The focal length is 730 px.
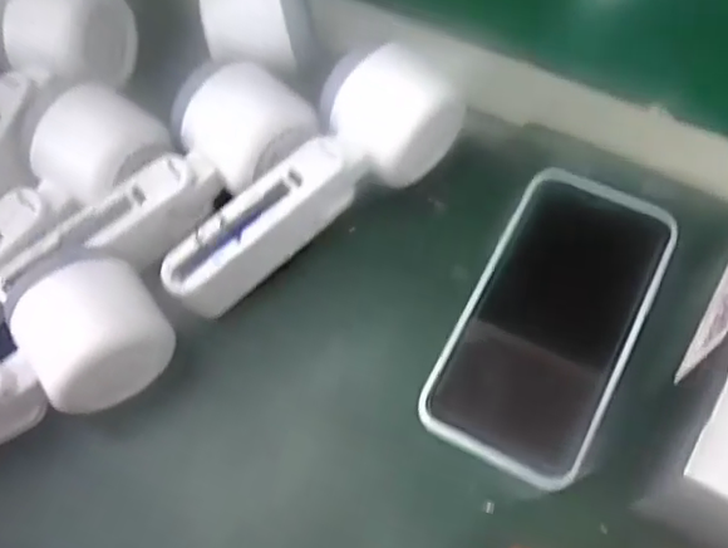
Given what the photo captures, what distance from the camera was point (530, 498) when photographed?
313mm

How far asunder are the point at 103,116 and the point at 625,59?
1.661 feet

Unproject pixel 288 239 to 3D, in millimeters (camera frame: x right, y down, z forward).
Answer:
(-36, -17, 350)

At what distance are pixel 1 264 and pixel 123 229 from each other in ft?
0.190

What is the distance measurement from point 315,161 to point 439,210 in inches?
2.93

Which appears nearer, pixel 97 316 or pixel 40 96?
pixel 97 316

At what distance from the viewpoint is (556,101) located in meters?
0.409

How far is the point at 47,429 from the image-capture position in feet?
1.104

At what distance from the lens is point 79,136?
34.1 cm

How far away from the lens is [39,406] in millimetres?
332

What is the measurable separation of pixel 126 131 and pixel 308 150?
89 mm

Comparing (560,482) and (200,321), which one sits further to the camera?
(200,321)

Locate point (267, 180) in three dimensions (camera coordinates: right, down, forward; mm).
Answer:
(-45, -44, 345)

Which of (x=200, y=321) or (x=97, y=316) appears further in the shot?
(x=200, y=321)

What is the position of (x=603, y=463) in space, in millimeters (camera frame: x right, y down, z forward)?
(103, 82, 315)

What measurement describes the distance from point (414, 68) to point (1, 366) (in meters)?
0.230

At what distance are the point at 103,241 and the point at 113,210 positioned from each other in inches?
0.61

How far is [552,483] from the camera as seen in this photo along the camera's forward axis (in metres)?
0.314

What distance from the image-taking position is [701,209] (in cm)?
35.0

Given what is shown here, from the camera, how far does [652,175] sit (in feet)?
1.183

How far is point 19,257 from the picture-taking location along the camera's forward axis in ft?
1.112
